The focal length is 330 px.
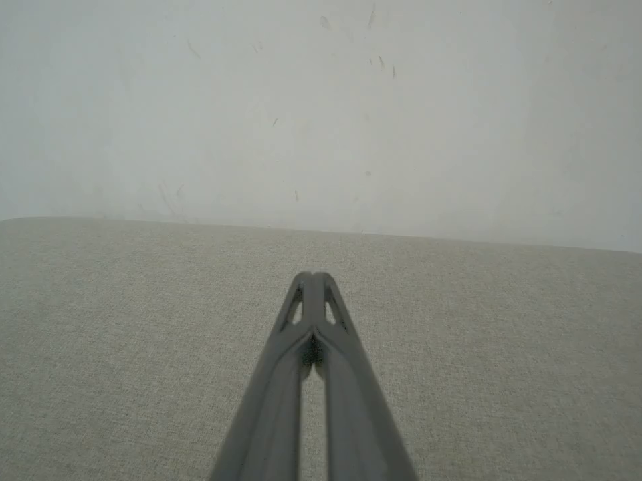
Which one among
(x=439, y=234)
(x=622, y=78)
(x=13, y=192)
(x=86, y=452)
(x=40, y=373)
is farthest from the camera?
(x=13, y=192)

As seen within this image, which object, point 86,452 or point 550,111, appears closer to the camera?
point 86,452

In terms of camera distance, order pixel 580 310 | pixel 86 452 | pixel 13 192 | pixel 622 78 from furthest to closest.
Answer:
pixel 13 192
pixel 622 78
pixel 580 310
pixel 86 452

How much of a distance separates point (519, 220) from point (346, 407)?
59.3 centimetres

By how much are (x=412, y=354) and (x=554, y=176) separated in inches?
16.53

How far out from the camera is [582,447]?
0.670 feet

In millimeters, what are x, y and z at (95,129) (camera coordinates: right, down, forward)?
(-406, -199, 576)

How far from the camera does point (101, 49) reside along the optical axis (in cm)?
49.8

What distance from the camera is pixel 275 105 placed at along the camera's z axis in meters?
0.510

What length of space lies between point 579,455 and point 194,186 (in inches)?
24.30

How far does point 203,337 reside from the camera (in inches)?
10.76

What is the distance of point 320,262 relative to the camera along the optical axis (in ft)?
1.240

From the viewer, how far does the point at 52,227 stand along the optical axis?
0.484m

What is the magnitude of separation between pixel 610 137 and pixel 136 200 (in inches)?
31.70

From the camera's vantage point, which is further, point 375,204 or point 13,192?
point 13,192

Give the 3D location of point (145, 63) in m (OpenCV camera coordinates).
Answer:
(-0.274, -0.277, 0.502)

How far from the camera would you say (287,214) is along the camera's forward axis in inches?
24.13

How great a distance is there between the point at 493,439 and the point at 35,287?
43.5 cm

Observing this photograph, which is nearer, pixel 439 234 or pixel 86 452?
pixel 86 452

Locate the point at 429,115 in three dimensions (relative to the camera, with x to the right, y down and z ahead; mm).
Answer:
(158, -183, 486)

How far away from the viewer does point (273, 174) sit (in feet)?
1.883

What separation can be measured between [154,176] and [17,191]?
1.152 feet

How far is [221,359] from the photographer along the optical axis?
254 mm
